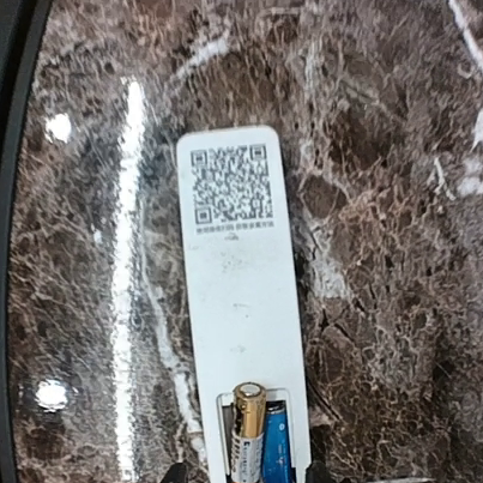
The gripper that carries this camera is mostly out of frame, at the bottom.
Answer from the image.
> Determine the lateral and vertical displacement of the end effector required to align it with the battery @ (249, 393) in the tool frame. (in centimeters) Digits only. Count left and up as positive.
(-0.1, 0.1)
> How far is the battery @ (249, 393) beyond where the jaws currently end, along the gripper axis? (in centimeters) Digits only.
3.2
